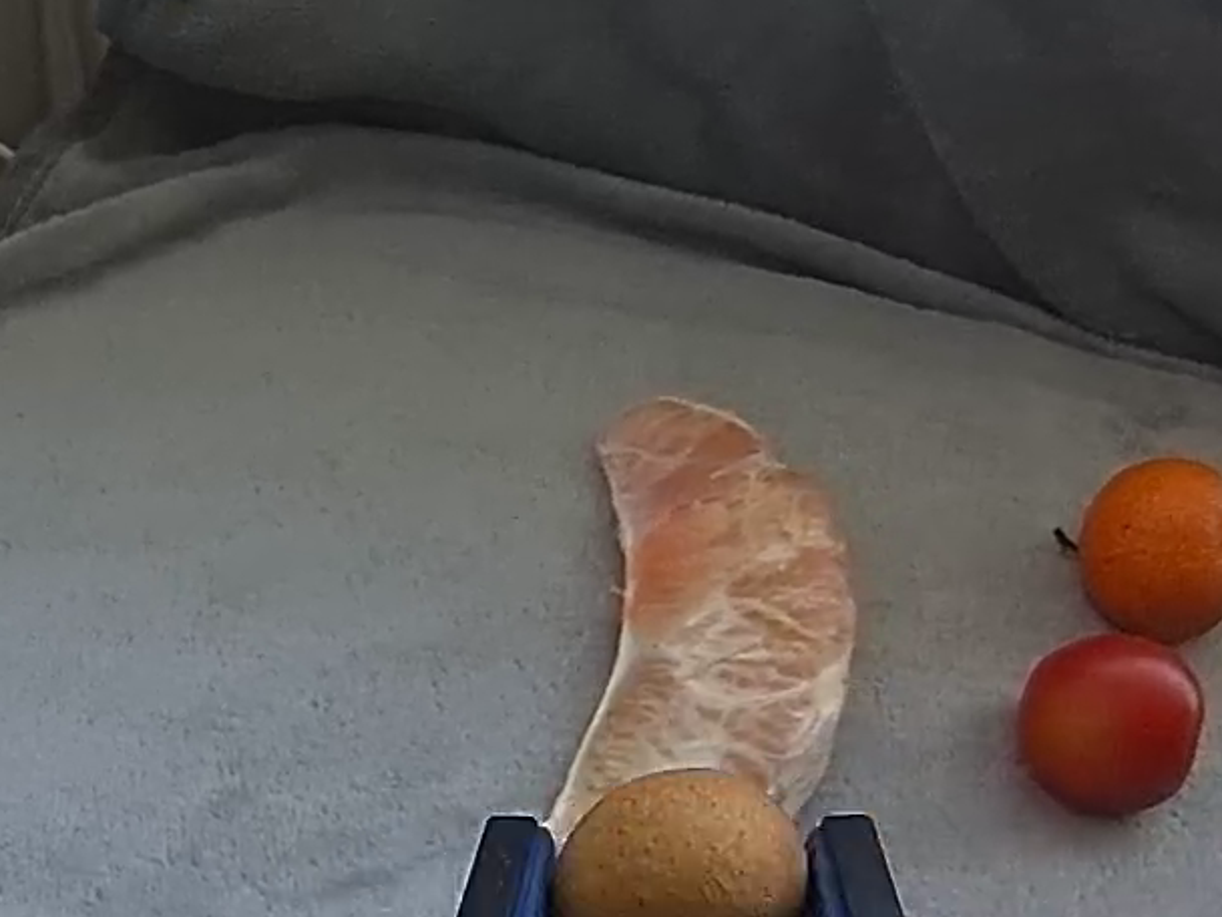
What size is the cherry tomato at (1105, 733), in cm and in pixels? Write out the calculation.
Physical size ≈ 3.1 cm
Opposite edges: (1089, 811), (1127, 636)
Apparent size = √((1127 − 1089)² + (811 − 636)²) = 179 px
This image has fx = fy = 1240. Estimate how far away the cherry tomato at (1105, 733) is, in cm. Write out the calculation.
Distance = focal length × physical size / apparent size = 1240 × 3.1 / 179 = 21.5 cm
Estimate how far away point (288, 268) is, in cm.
27.6
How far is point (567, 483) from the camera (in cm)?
24.3
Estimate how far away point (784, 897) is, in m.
0.11
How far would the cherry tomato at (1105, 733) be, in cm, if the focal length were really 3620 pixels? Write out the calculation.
Distance = focal length × physical size / apparent size = 3620 × 3.1 / 179 = 62.7 cm
